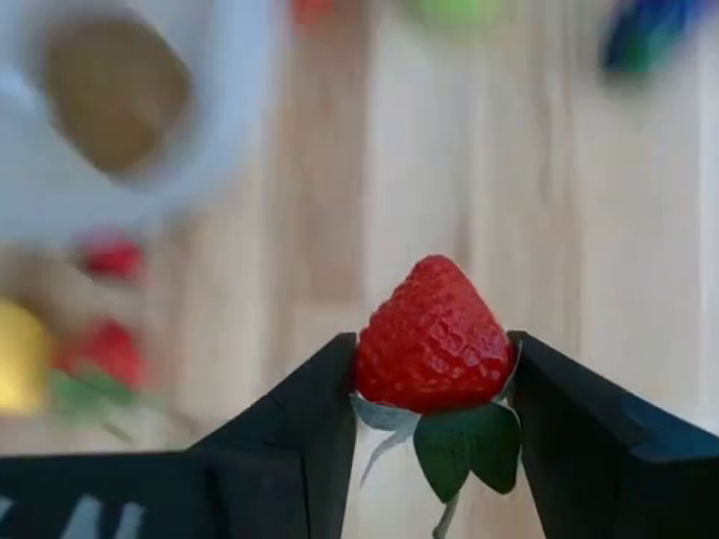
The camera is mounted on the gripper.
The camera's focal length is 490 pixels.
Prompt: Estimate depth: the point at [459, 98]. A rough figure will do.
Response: 0.20 m

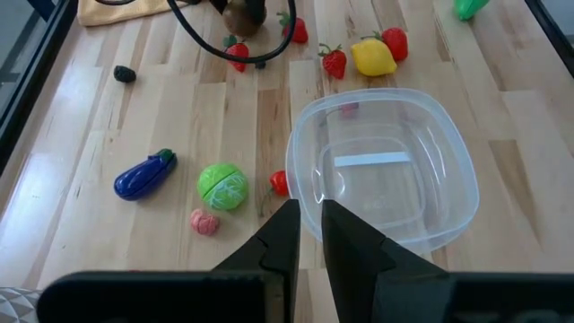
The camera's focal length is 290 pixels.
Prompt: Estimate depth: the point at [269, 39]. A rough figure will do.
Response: 0.42 m

